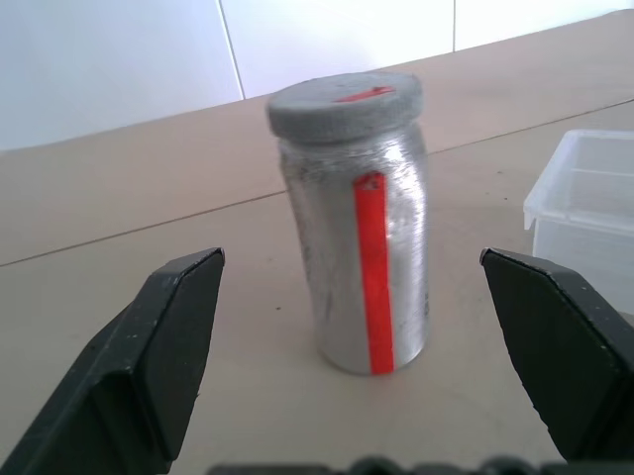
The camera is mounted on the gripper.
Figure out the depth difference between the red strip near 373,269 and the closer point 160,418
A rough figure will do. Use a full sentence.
With point 160,418 set to zero depth, the red strip near 373,269 sits at 78 millimeters.
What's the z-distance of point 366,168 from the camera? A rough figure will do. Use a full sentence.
The range from the camera to point 366,168 is 123 millimeters.
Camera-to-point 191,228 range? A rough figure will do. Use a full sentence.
Point 191,228 lies at roughly 301 millimeters from the camera.
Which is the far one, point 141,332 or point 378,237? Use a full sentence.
Seen from the camera, of point 141,332 and point 378,237 the further one is point 378,237.
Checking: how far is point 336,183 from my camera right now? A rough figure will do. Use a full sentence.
Point 336,183 lies at roughly 126 millimeters from the camera.
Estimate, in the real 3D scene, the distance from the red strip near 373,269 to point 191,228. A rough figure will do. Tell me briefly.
Straight-line distance, the red strip near 373,269 to point 191,228: 198 millimeters.
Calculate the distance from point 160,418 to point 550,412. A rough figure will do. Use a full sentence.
The actual distance between point 160,418 and point 550,412 is close to 71 millimeters.
